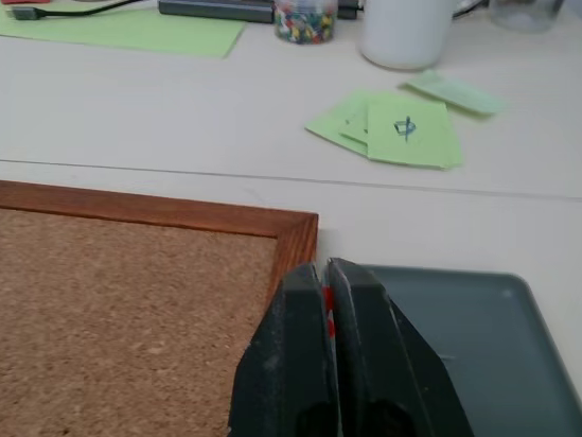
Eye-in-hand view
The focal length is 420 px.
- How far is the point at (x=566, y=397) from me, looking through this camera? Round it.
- 15 cm
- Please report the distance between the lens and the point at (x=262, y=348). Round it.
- 7 cm
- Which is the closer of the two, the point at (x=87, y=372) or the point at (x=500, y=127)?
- the point at (x=87, y=372)
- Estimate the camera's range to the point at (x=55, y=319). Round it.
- 15 cm
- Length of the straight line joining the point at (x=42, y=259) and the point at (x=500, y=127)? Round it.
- 30 cm
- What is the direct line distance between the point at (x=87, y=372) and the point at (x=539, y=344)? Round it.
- 17 cm
